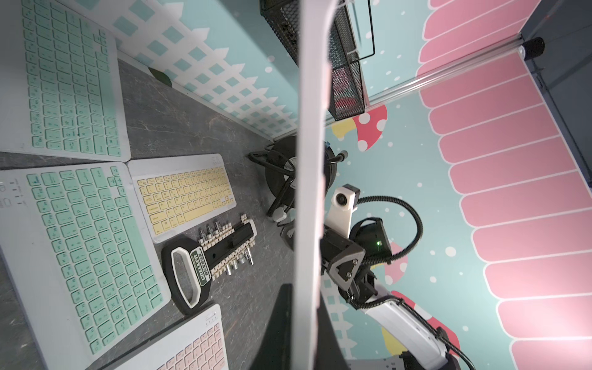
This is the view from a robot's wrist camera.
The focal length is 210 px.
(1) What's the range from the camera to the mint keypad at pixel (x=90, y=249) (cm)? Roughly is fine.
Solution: Approx. 29 cm.
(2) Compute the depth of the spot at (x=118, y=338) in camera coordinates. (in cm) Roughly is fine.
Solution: Approx. 29 cm.
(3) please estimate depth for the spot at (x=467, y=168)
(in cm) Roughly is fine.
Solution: Approx. 71 cm.
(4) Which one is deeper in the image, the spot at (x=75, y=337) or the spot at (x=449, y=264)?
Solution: The spot at (x=449, y=264).
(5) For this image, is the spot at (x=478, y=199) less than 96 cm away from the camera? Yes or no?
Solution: Yes.
